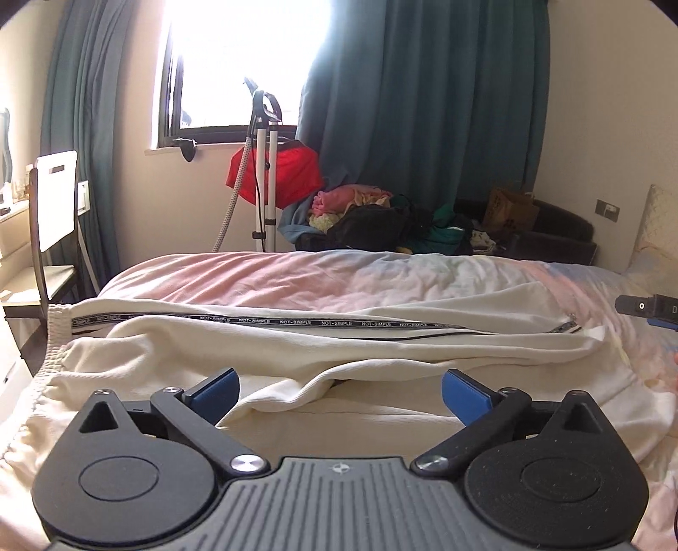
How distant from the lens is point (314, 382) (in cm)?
29.3

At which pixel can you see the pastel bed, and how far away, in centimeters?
(322,276), 59.5 centimeters

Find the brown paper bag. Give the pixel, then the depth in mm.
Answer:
(506, 208), 1555 mm

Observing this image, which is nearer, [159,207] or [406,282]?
[406,282]

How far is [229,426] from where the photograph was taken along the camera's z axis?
0.242 meters

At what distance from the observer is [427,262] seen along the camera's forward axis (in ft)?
2.406

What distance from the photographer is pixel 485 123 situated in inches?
61.01

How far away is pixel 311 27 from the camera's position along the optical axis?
1.158m

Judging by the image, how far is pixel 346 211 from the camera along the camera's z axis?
1.250 metres

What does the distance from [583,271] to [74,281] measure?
6.706ft

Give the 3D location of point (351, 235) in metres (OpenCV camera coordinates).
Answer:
(0.031, -0.224, 1.172)

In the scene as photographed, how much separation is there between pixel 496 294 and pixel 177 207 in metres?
1.562

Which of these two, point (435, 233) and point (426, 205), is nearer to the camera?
point (435, 233)

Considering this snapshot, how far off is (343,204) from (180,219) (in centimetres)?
88.4

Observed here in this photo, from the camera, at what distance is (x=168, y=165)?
1.386m

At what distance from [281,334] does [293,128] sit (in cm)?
144.4

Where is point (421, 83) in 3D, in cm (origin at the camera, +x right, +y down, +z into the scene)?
(42.7, -114.7, 139.2)

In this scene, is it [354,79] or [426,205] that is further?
[426,205]

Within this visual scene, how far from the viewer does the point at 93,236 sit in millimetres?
1335
